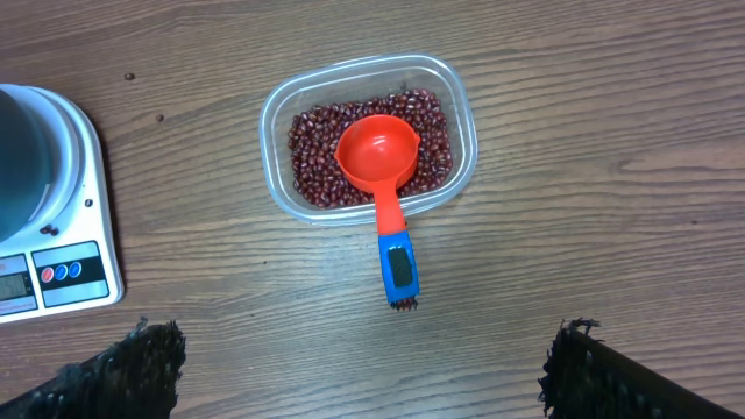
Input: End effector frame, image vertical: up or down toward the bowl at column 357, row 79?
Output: up
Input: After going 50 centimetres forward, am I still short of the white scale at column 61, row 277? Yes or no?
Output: No.
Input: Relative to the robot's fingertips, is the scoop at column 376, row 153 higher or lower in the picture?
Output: Higher.
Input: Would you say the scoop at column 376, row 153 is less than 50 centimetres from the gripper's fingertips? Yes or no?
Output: Yes.
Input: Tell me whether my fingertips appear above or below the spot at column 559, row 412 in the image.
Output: Above.
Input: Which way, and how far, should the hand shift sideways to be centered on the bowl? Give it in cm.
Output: left by 1.1
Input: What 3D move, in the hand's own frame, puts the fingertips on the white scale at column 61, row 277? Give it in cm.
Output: left by 29.4, then down by 13.7, then forward by 22.1
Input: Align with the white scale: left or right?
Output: left
